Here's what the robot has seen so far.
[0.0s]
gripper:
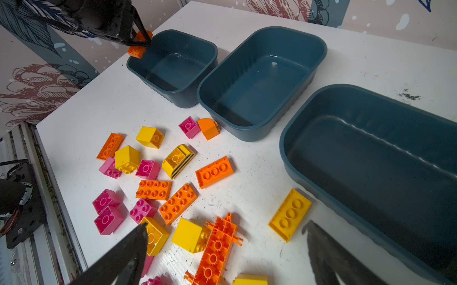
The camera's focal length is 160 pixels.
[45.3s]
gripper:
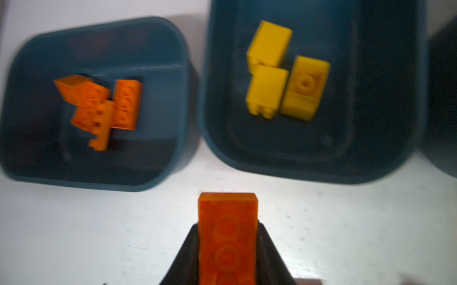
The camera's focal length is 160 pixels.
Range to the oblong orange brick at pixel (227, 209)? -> Roughly 8.2 cm.
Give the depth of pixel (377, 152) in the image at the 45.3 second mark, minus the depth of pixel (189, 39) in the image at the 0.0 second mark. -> -29.8 cm.
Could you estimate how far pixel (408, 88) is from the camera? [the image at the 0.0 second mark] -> Roughly 29.0 cm.
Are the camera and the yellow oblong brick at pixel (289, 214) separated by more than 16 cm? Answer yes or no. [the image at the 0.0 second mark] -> Yes.
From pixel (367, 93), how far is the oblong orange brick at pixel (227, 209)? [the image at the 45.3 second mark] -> Roughly 17.2 cm.
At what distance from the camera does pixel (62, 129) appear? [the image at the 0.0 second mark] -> Roughly 46.5 cm.
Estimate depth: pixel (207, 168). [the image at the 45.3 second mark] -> Roughly 20.3 cm.
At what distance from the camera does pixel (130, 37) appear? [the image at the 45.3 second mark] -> Roughly 18.5 cm.
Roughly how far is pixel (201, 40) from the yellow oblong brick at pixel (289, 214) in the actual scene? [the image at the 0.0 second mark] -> Roughly 39.3 cm.
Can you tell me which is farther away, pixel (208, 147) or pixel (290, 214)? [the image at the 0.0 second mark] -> Pixel (208, 147).
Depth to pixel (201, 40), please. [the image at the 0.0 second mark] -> Roughly 38.9 cm.
